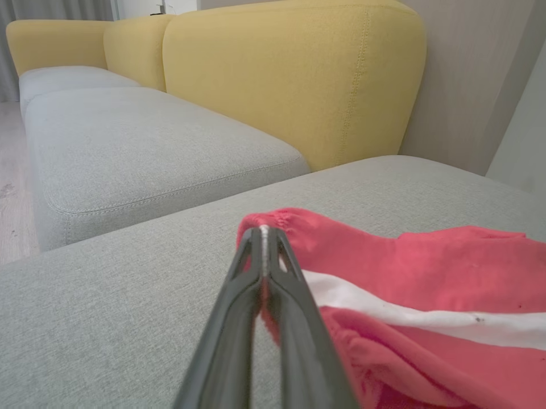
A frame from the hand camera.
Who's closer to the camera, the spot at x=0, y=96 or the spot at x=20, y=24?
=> spot at x=20, y=24
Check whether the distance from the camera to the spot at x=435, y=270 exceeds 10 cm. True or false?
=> true
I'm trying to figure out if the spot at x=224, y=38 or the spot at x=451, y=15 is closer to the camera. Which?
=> spot at x=451, y=15
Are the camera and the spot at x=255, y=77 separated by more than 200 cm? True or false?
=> false
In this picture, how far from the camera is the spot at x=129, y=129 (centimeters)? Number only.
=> 65.9
